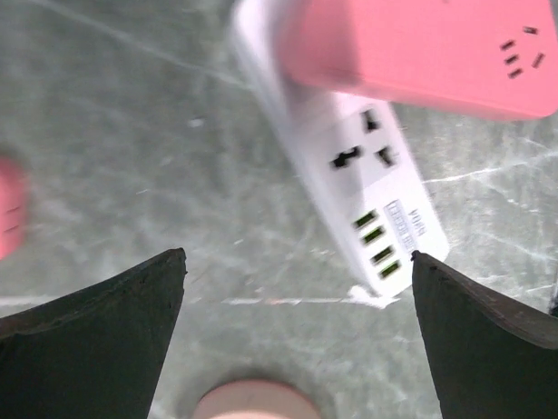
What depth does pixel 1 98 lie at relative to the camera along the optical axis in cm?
22.8

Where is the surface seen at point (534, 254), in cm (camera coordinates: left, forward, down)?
(-16.3, 23.4, 2.8)

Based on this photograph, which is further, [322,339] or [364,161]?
[322,339]

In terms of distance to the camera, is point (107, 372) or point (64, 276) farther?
point (64, 276)

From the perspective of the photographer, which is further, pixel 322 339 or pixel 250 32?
pixel 322 339

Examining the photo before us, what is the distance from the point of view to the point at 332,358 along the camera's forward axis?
0.898 feet

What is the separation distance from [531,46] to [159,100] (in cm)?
18.6

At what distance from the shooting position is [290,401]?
27.4cm

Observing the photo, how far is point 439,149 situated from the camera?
21.6 centimetres

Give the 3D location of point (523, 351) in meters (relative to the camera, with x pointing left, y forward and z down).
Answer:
(-0.044, 0.067, 0.026)

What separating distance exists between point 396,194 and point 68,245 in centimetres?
20.4

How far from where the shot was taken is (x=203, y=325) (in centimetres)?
27.2

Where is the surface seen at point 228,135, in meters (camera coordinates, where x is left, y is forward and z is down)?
(0.028, 0.224, -0.041)

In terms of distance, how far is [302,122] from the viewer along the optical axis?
17.6 centimetres

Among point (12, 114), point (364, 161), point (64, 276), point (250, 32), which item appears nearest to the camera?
point (250, 32)

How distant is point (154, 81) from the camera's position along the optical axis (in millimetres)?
217

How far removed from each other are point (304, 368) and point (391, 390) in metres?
0.07

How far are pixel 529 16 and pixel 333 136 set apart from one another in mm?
99

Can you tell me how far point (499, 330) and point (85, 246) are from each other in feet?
0.81

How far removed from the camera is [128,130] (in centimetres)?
22.8

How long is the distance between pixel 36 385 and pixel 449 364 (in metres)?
0.10

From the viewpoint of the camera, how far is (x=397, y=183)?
0.625 ft

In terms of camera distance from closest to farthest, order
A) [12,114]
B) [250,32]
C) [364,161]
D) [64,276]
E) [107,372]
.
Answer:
[107,372], [250,32], [364,161], [12,114], [64,276]
